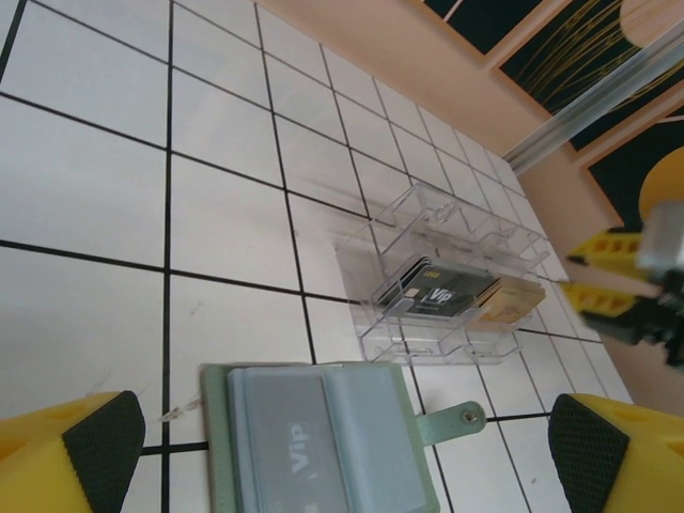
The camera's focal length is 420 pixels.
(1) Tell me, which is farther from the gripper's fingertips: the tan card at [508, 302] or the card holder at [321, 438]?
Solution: the tan card
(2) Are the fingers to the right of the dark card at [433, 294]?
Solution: no
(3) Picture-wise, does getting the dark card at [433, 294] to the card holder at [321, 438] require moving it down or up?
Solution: down
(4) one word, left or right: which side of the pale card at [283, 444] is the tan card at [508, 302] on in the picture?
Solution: right
